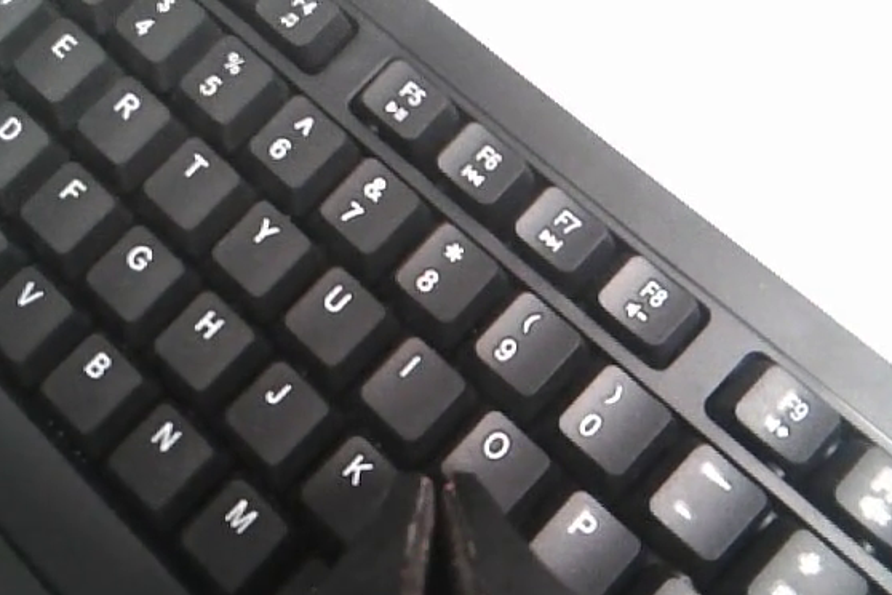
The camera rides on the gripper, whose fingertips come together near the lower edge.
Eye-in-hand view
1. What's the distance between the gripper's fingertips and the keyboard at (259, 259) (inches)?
Roughly 2.5 inches.
